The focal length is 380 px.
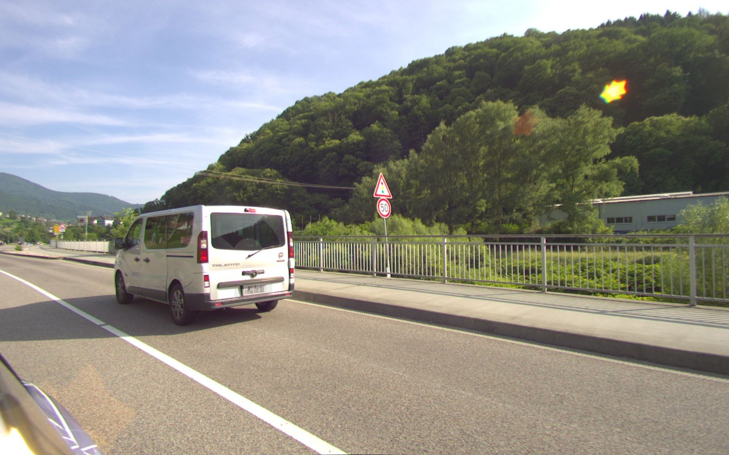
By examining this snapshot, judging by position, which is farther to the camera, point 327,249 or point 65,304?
point 65,304

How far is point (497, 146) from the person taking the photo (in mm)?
67266

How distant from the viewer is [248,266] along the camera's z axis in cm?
505

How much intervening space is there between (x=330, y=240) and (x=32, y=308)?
6816 millimetres

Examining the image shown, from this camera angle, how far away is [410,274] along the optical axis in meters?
10.4

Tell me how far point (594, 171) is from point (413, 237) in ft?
212

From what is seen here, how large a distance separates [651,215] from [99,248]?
261ft

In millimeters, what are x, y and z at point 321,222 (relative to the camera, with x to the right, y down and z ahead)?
(-610, -53, 6137)

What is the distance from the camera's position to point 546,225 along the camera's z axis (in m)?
66.6

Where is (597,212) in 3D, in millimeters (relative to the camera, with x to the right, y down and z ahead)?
(37358, -2106, 59315)

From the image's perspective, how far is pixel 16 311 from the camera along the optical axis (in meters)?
7.64

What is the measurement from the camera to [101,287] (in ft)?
37.0

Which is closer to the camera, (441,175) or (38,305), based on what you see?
(38,305)

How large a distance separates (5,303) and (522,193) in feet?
213

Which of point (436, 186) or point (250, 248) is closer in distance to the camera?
point (250, 248)

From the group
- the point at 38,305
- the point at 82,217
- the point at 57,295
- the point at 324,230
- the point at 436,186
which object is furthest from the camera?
the point at 436,186

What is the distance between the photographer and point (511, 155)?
6799cm

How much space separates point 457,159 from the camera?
234 feet

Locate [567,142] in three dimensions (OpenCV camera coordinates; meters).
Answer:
(32.37, -12.58, 58.69)

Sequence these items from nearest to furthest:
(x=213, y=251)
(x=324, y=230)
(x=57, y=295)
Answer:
(x=213, y=251) → (x=324, y=230) → (x=57, y=295)

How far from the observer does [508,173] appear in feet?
211

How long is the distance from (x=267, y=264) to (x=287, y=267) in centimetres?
33

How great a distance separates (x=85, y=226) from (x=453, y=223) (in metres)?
56.7
